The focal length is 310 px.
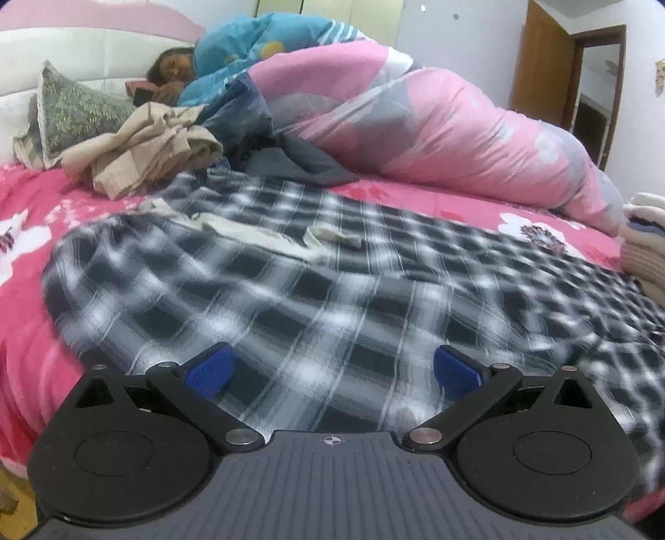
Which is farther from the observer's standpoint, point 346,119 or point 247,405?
point 346,119

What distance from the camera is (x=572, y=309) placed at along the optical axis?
0.986 ft

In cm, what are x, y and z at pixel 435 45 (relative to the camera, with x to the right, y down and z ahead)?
(79.1, -178.6, 186.5)

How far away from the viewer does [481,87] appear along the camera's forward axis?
1.946 meters

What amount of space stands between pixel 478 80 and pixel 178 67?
7.145ft

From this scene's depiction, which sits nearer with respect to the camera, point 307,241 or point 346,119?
point 307,241

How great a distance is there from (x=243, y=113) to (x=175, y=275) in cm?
37.4

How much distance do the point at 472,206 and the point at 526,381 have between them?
60.8 centimetres

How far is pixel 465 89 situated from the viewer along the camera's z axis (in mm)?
634

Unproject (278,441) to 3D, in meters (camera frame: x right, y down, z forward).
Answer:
(-0.012, 0.037, 0.060)

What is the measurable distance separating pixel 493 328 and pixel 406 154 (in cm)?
49.3

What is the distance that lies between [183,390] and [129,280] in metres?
0.146

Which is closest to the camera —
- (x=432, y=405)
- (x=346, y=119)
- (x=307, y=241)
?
(x=432, y=405)

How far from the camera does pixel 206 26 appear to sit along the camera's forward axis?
44.02 inches

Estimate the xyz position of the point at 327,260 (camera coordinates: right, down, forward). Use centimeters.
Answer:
(-0.7, -1.1, 29.0)

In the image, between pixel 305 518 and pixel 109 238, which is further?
pixel 109 238

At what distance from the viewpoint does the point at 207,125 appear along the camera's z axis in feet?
1.429

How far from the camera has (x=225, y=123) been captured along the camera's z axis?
449mm

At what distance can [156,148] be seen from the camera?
0.365 meters

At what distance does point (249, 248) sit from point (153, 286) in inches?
4.09

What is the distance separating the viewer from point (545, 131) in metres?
0.684

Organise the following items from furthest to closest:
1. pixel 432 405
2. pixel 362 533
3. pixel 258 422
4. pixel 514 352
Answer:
pixel 514 352, pixel 432 405, pixel 258 422, pixel 362 533

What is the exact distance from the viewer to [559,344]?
218 mm
